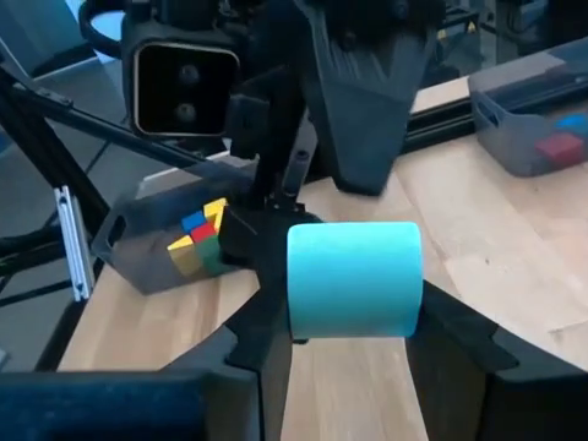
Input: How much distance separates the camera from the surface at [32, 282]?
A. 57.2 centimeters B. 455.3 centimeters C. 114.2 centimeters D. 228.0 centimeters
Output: D
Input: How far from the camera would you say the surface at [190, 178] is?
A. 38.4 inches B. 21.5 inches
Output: B
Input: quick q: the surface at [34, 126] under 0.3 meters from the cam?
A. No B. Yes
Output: A
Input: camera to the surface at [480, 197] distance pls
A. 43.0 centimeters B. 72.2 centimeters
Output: A
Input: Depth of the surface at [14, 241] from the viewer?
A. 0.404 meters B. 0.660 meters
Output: B
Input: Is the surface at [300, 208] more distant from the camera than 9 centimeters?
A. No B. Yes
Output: B
